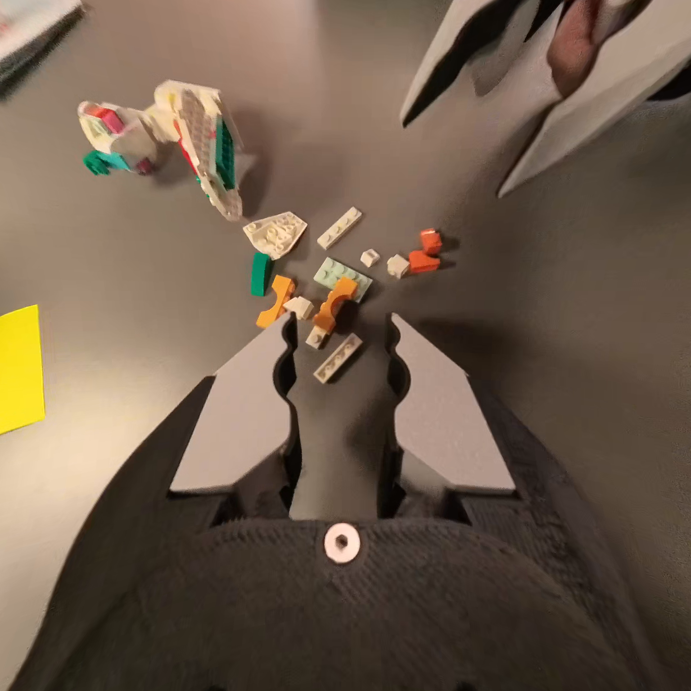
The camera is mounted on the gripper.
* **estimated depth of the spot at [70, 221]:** 20.5cm
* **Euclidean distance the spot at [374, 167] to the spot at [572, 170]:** 12.3cm
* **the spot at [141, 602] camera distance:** 4.3cm
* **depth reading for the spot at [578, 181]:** 17.8cm
